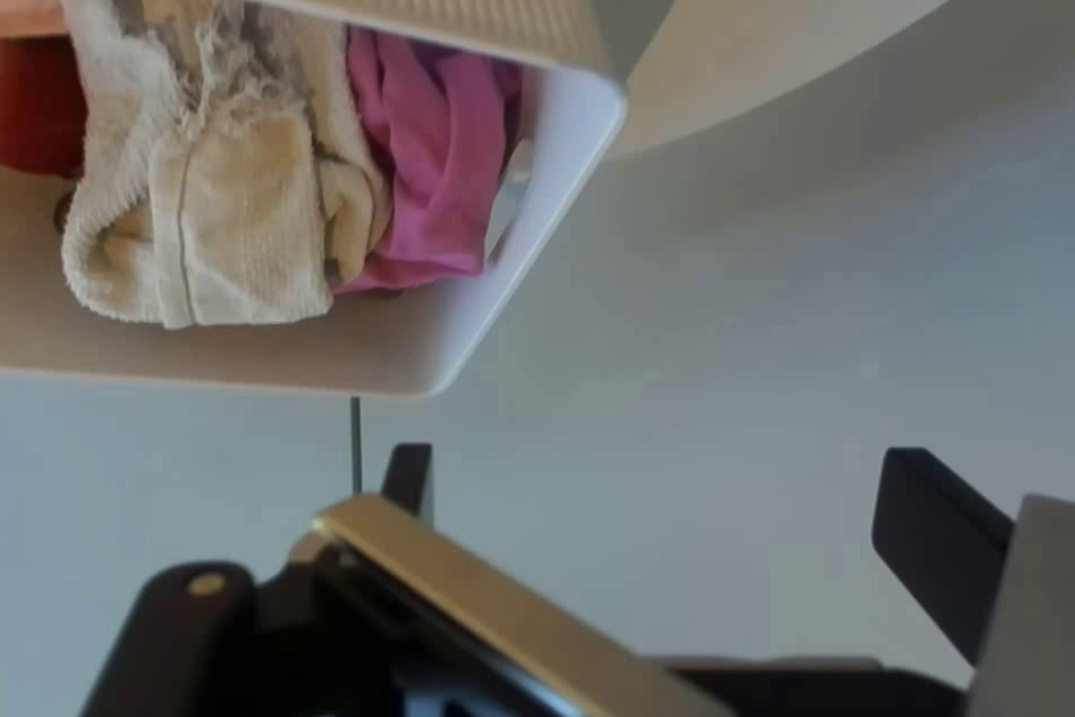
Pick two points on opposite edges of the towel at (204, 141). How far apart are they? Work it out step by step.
Physical size ≈ 13.5 cm
Edges: (85, 145), (360, 138)
Size in the image = sqrt((360 - 85)^2 + (145 - 138)^2) = 275 px
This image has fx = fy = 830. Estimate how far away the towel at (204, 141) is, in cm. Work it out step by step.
Distance = focal length * physical size / size in the image = 830 * 13.5 / 275 = 40.7 cm
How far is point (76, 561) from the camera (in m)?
0.987
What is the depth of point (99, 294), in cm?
42.1
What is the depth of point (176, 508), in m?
0.987
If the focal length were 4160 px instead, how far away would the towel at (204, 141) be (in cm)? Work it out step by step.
Distance = focal length * physical size / size in the image = 4160 * 13.5 / 275 = 204.2 cm
